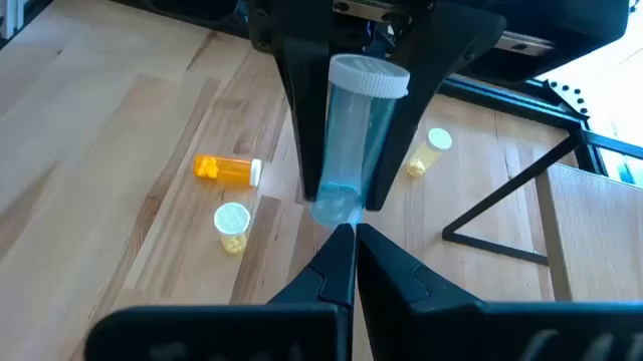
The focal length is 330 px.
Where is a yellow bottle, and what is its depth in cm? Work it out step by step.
Position in the image: (226, 169)
Edge pixels: (194, 167), (260, 173)
Apparent size = √((260 − 194)² + (173 − 167)²) = 66 px
Real size ≈ 6.4 cm
Distance = focal length × real size ÷ apparent size = 330 × 6.4 ÷ 66 = 32.0 cm
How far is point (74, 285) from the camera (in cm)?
26.0
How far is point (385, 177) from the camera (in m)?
0.125
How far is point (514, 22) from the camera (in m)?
0.123
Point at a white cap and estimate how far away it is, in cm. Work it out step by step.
Position in the image: (367, 75)
Edge pixels: (330, 68), (406, 83)
Apparent size = √((406 − 330)² + (83 − 68)²) = 77 px
Real size ≈ 2.4 cm
Distance = focal length × real size ÷ apparent size = 330 × 2.4 ÷ 77 = 10.3 cm
